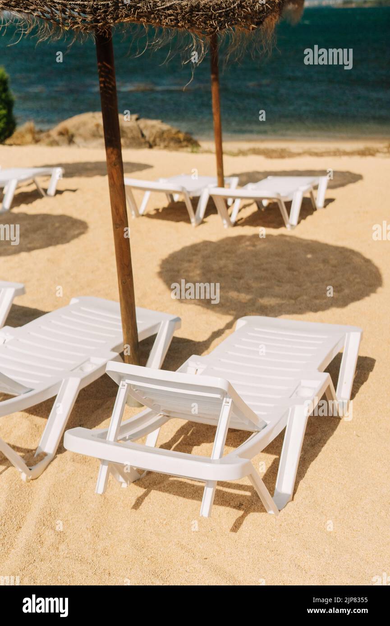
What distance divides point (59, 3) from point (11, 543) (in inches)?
93.8

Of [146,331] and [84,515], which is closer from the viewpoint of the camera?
[84,515]

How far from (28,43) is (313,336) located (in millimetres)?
49259

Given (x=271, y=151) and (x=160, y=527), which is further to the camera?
(x=271, y=151)

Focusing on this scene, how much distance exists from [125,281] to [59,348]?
25.8 inches

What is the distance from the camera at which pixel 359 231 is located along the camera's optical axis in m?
6.62

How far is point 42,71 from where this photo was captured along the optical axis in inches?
1572

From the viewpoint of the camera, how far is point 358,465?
3096mm

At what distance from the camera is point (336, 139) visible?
2114cm

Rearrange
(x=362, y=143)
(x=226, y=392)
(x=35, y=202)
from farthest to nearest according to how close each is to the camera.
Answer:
(x=362, y=143), (x=35, y=202), (x=226, y=392)

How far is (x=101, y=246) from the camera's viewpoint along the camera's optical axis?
656 centimetres

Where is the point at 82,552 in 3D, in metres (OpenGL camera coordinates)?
(-0.48, -1.03, -2.58)

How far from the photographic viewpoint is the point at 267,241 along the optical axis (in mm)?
6601

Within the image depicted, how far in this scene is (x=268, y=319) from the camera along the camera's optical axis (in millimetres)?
4137

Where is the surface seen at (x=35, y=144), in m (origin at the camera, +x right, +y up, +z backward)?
(-4.09, 4.31, -15.46)

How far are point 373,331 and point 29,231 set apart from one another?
14.1 feet

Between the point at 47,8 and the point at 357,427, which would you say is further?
the point at 357,427

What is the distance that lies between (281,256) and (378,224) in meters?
1.36

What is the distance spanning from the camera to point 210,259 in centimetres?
622

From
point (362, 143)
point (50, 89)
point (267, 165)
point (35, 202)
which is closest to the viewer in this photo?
point (35, 202)

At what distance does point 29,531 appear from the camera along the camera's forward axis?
8.82ft

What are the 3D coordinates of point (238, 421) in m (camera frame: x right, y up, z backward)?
(0.20, -0.50, -2.76)

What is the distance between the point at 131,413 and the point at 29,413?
612 millimetres
